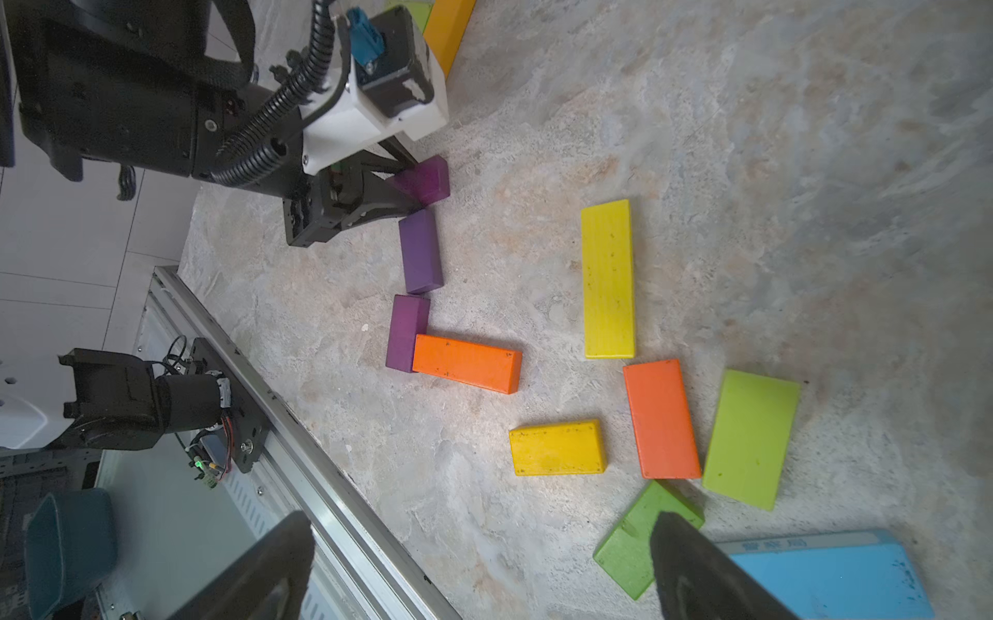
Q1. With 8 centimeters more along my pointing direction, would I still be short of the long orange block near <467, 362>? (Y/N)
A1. Y.

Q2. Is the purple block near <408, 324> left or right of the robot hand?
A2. Left.

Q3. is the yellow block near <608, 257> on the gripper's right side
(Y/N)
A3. Y.

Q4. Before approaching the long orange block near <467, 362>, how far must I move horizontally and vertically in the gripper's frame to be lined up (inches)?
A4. Left by 0.5 inches and down by 2.0 inches.

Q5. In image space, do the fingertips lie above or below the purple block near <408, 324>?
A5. Below.

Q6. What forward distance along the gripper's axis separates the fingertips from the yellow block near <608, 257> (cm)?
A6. 15.0 centimeters.

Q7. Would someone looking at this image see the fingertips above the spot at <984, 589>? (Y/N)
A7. Y.

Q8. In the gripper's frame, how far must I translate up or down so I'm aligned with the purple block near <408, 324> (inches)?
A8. Down by 1.6 inches.

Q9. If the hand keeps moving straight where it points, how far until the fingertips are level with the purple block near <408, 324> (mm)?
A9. 202 millimeters.

